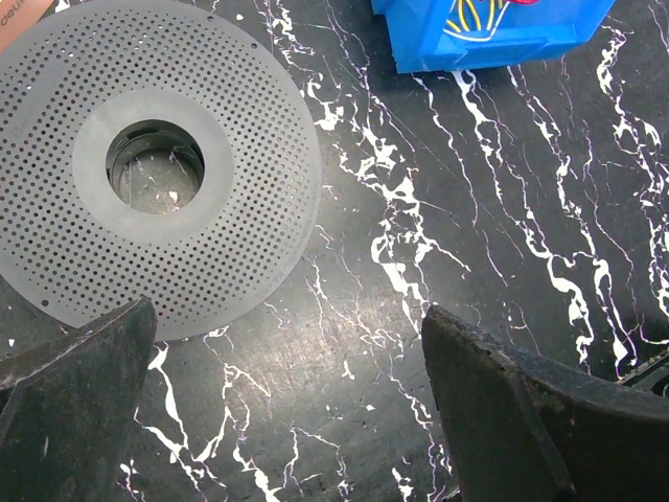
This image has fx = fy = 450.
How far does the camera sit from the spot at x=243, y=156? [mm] 267
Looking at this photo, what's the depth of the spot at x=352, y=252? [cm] 35.8
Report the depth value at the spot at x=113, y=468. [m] 0.112
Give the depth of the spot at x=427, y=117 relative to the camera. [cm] 38.8
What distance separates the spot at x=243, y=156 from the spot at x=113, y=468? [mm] 192
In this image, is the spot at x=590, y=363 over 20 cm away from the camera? Yes.
